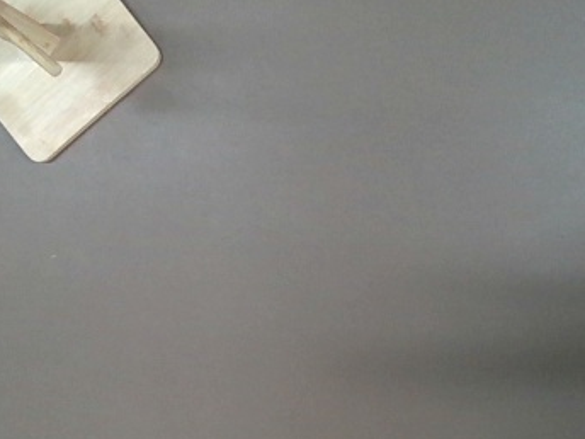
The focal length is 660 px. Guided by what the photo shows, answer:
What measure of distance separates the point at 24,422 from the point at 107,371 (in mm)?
108

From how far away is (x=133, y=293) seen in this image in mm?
637

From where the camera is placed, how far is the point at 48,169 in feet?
2.081

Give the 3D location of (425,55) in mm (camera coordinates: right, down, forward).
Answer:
(119, -146, 623)

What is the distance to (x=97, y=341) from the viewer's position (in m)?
0.639

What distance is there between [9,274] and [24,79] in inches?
7.50

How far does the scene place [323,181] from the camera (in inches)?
24.78

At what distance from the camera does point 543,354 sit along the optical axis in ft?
2.071

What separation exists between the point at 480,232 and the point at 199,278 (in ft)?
0.877

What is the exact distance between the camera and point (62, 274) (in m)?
0.638

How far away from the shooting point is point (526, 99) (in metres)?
0.623

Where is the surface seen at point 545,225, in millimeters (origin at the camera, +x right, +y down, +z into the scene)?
(231, 7, 627)

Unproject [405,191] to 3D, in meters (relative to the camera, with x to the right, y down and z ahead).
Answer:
(0.104, -0.024, 0.628)

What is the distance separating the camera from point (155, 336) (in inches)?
25.11

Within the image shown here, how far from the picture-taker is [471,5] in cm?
62.1

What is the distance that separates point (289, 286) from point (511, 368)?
0.224 metres

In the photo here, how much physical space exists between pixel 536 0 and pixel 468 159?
14.7 centimetres

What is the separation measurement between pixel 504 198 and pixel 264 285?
0.235 m
